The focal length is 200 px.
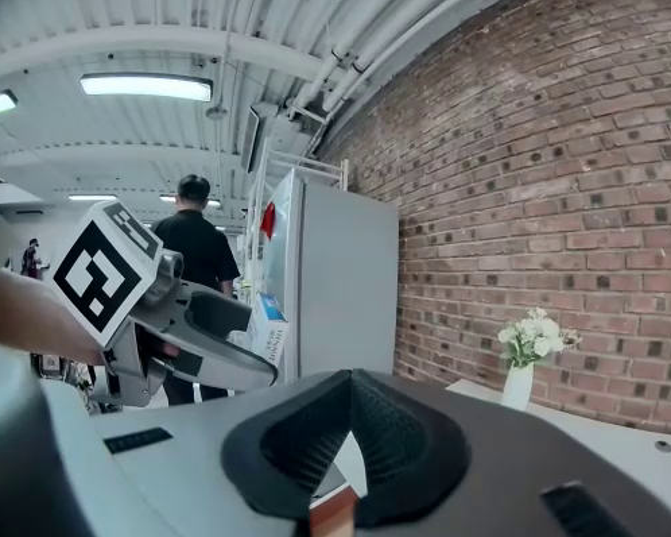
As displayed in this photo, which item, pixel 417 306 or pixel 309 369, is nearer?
pixel 309 369

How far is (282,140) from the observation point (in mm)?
2047

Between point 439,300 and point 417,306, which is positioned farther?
point 417,306

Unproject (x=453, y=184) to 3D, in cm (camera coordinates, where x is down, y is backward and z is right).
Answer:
(-39.2, -81.3, 53.1)

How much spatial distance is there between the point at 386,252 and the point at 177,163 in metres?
3.543

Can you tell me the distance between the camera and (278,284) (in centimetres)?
86.4

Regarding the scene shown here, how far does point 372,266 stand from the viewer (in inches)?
40.80

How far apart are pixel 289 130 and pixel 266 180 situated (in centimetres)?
99.0

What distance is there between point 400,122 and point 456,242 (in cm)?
93.2

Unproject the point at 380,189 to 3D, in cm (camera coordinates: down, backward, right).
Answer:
(-52.0, -127.8, 29.0)

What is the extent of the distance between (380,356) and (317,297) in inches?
20.76

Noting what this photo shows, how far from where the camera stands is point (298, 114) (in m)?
1.772

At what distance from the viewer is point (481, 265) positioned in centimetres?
68.3

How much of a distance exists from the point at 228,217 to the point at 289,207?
3.941 m

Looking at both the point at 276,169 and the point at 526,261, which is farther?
the point at 276,169

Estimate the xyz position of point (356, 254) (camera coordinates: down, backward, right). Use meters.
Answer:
(-0.069, -0.980, 0.100)

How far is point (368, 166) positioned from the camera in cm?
143.2

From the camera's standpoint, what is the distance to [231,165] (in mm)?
2992

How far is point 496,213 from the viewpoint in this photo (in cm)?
63.8

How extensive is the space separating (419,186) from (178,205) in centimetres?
130.5

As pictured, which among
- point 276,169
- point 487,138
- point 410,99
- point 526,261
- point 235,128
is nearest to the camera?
point 526,261

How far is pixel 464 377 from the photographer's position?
0.684m

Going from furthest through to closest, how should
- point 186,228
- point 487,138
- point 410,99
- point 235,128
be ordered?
point 235,128
point 410,99
point 186,228
point 487,138
